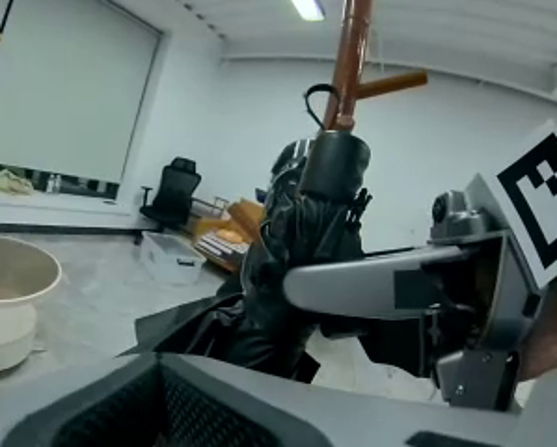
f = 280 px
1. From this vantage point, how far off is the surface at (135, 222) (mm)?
3086
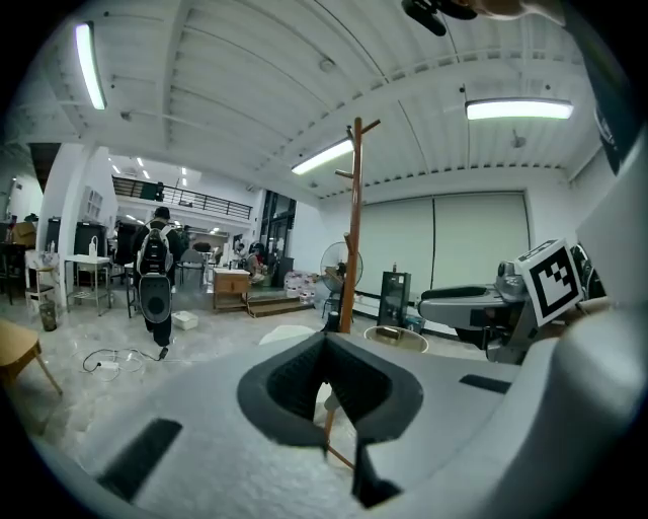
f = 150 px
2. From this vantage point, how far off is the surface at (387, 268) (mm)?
3118
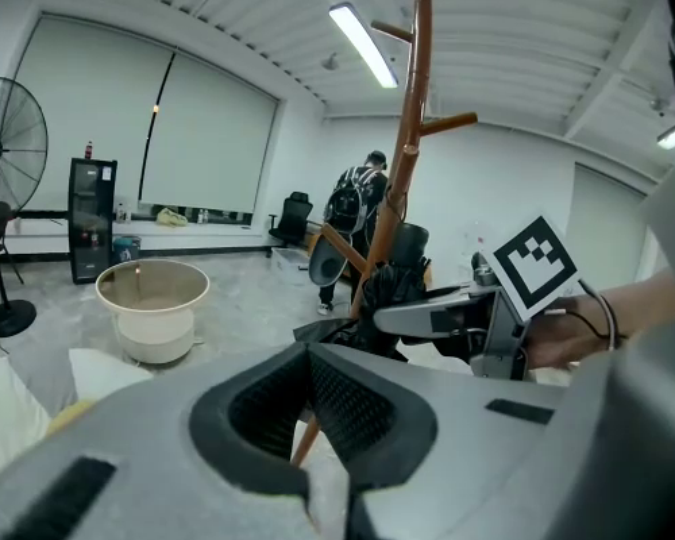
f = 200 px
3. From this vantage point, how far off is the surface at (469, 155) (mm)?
2432
